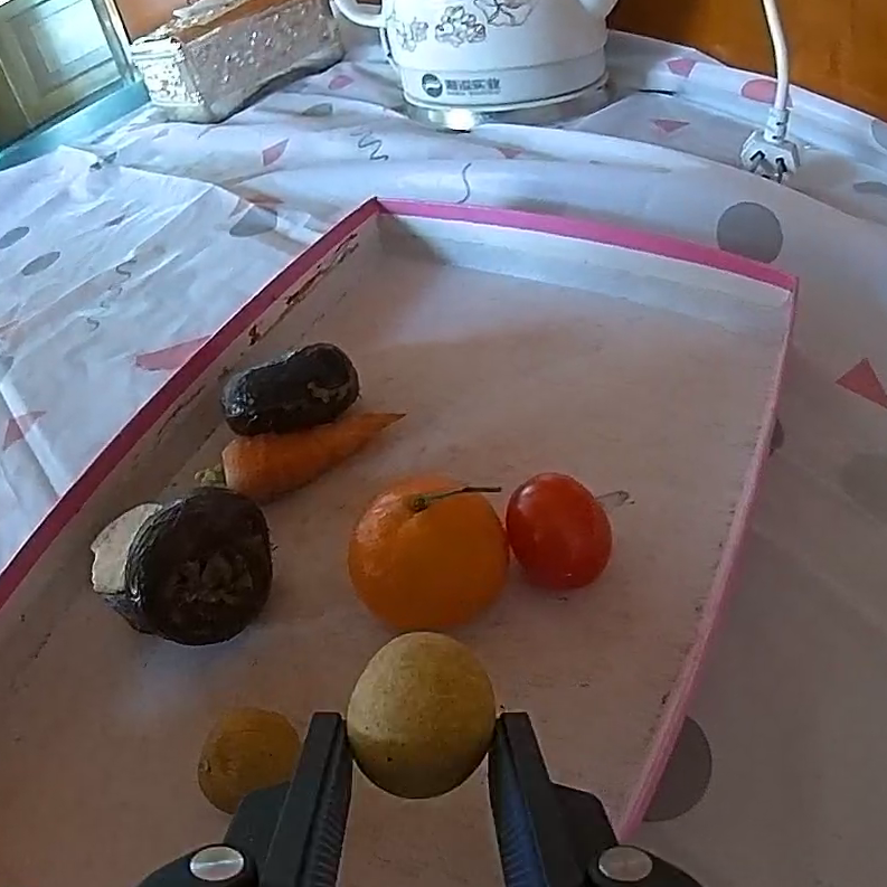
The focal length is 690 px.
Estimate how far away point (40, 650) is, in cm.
20.5
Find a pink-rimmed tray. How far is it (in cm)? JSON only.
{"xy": [610, 356], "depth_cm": 23.6}
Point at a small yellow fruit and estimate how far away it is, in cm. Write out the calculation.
Pixel: (423, 699)
Endpoints: (375, 785), (467, 648)
Span in pixels = √((467 − 375)² + (785 − 648)²) = 165 px
Actual span ≈ 2.8 cm
Depth = focal length × actual span ÷ span in pixels = 690 × 2.8 ÷ 165 = 11.7 cm
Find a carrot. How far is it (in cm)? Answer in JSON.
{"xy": [262, 468], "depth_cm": 20.8}
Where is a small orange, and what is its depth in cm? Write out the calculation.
Pixel: (430, 548)
Endpoints: (348, 552), (508, 552)
Span in pixels = 508 − 348 = 160 px
Actual span ≈ 4.0 cm
Depth = focal length × actual span ÷ span in pixels = 690 × 4.0 ÷ 160 = 17.2 cm
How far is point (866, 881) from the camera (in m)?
0.131
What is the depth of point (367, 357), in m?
0.257
